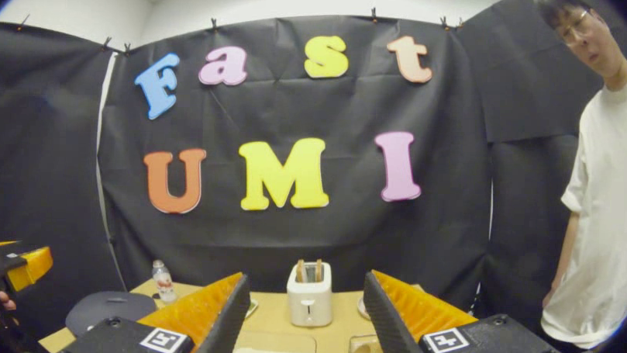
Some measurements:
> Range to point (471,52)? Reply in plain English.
Point (471,52) lies at roughly 1.002m from the camera.
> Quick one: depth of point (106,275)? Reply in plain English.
The range from the camera to point (106,275) is 0.738m.
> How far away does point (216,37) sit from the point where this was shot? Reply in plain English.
The z-distance from the camera to point (216,37) is 0.987m.
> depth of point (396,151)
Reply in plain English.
Seen from the camera, point (396,151) lies at a depth of 1.008m.
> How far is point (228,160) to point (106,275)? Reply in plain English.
A string stretched from point (228,160) to point (106,275) would measure 0.858m.
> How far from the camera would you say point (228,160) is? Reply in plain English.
From the lens, point (228,160) is about 0.991m away.
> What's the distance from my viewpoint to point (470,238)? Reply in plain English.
The photo places point (470,238) at a depth of 0.947m.
